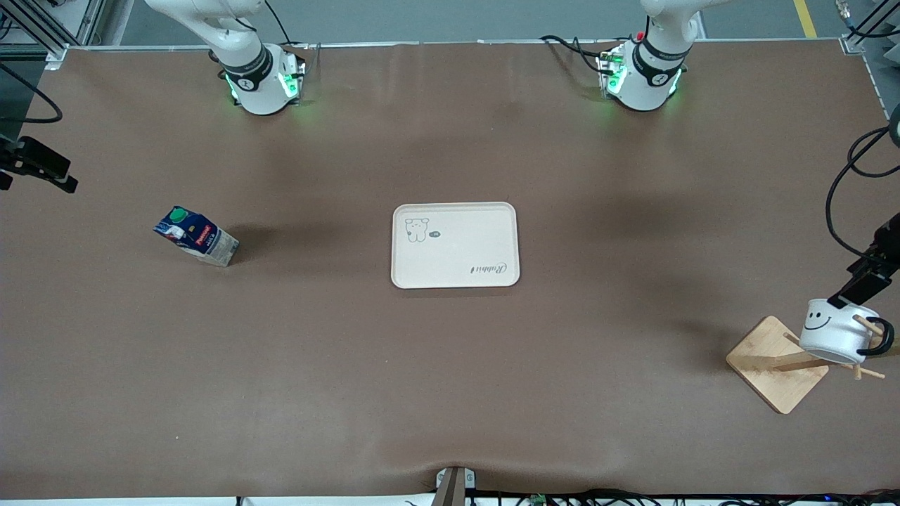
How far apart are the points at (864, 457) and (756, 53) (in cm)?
106.5
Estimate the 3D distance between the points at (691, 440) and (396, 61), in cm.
120.1
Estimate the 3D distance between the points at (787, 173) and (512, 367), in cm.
88.4
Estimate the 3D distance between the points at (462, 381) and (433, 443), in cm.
14.2
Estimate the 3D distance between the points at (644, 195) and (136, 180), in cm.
132.3
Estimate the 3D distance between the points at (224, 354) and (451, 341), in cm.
52.0
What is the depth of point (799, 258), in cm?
111.7
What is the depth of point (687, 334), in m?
1.05
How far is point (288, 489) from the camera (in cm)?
95.4
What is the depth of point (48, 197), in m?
1.21
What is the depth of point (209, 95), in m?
1.31
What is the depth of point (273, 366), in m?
1.05
